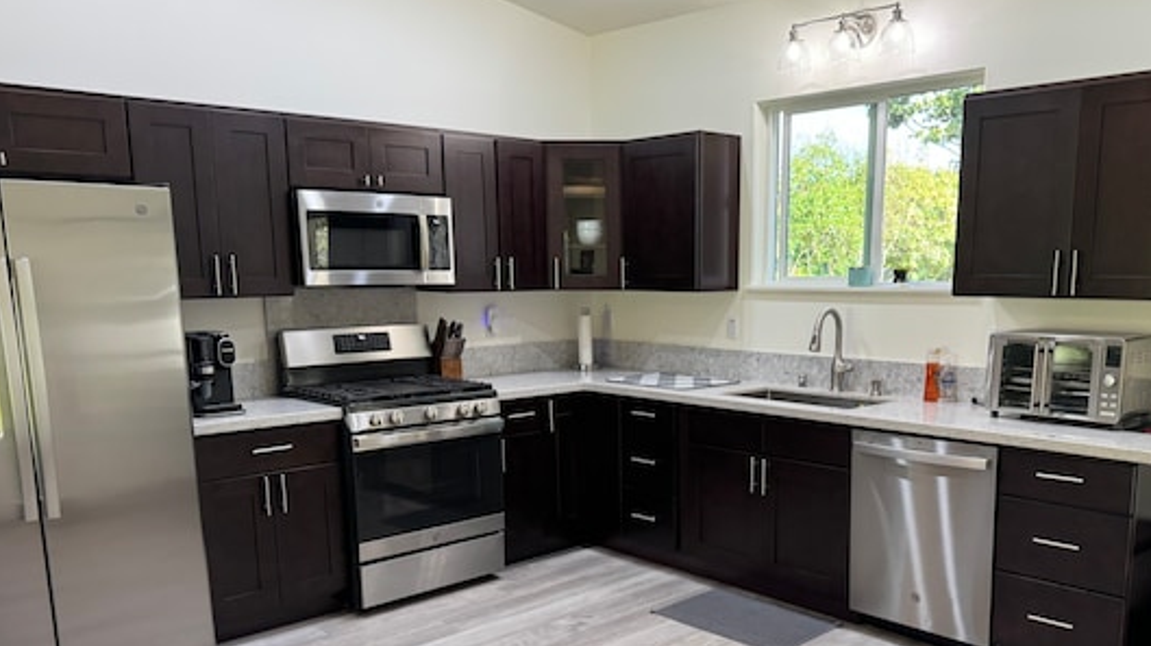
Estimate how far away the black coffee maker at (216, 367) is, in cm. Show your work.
Opposite edges: (208, 331), (216, 413)
True size ≈ 33.3 cm
Size in pixels = √((216 - 208)² + (413 - 331)²) = 82 px
Focal length ≈ 940 px
Depth = focal length × true size / size in pixels = 940 × 33.3 / 82 = 381.7 cm
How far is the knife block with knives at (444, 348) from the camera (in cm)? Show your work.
Opposite edges: (448, 319), (443, 378)
True size ≈ 30.1 cm
Size in pixels = √((448 - 443)² + (378 - 319)²) = 59 px
Depth = focal length × true size / size in pixels = 940 × 30.1 / 59 = 479.6 cm
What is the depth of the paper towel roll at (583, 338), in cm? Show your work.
Opposite edges: (584, 311), (585, 372)
True size ≈ 34.6 cm
Size in pixels = √((585 - 584)² + (372 - 311)²) = 61 px
Depth = focal length × true size / size in pixels = 940 × 34.6 / 61 = 533.2 cm
